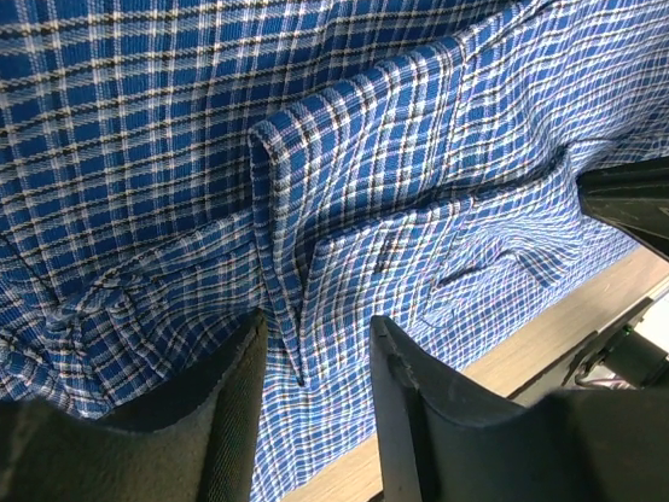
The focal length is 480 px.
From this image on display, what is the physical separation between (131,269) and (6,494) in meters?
0.081

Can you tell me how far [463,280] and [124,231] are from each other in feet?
0.442

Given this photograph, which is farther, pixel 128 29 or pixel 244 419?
pixel 244 419

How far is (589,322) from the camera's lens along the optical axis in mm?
508

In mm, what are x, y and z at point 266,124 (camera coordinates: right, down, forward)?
(-13, -25, 94)

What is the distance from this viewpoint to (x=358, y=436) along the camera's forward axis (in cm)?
21.5

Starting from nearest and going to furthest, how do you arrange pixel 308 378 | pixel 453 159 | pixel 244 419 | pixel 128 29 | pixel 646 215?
pixel 128 29 < pixel 244 419 < pixel 453 159 < pixel 308 378 < pixel 646 215

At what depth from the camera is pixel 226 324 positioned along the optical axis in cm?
13.2

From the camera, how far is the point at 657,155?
0.824 ft

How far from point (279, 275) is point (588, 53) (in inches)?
5.20

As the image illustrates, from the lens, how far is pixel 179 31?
8.7cm

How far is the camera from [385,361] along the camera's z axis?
0.106 meters

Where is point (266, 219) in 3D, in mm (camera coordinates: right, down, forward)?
(-16, -7, 111)

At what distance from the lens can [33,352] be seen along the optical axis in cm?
10.7

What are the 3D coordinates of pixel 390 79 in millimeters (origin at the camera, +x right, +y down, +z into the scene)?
(12, -38, 106)

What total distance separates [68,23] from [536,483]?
0.303 ft

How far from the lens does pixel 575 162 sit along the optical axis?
20.7 centimetres

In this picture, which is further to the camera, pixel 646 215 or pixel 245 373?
pixel 646 215

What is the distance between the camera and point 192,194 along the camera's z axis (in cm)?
11.0

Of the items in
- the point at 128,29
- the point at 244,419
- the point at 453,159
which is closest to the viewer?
the point at 128,29

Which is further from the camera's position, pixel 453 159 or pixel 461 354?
pixel 461 354

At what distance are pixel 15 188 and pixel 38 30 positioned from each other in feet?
0.094

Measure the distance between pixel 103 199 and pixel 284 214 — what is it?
1.49 inches
